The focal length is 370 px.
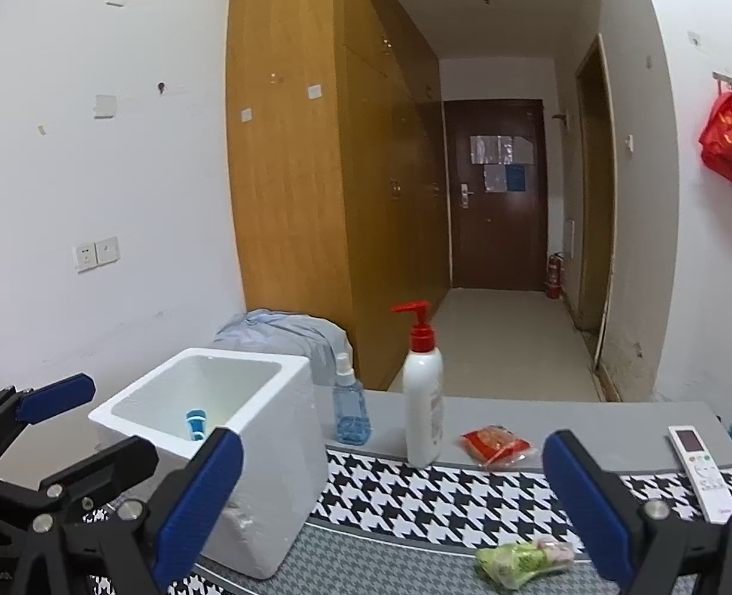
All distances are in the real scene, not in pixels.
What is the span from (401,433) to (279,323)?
1.205m

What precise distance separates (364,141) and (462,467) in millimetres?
1536

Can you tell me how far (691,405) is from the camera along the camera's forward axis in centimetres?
40.0

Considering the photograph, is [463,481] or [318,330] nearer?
[463,481]

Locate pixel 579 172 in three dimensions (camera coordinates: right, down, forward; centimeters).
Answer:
(165.4, -102.3, 242.2)

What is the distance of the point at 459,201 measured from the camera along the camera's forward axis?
3671 millimetres

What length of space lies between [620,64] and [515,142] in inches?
85.02

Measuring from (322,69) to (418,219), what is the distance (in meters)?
1.459

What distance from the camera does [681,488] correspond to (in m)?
0.263

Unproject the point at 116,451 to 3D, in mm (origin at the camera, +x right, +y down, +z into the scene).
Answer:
(-95, 54, 105)

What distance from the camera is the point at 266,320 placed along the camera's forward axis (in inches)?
64.98

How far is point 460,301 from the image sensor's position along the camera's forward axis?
3477mm

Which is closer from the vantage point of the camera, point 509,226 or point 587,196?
point 587,196

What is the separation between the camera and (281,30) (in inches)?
51.40

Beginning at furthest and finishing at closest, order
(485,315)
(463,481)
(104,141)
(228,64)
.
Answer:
(485,315) → (228,64) → (104,141) → (463,481)

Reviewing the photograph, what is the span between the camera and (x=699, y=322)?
0.920m

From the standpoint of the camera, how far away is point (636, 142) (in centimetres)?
120.3

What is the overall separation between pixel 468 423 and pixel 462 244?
349.2 centimetres

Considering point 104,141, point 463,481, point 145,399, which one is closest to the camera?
point 145,399

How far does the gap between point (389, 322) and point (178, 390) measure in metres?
1.692

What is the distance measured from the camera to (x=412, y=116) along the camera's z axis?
2.377m

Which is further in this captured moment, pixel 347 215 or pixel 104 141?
pixel 347 215

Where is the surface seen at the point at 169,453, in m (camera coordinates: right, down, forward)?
(-0.148, 0.111, 0.225)
